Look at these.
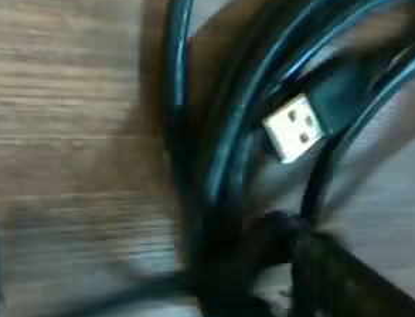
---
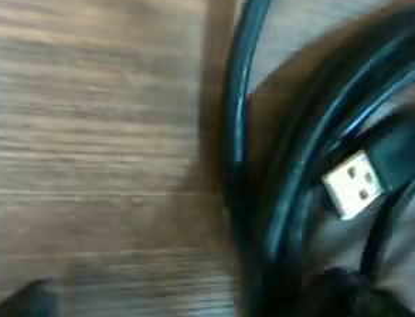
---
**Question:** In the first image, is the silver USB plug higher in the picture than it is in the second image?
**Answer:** yes

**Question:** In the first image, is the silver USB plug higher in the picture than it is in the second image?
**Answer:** yes

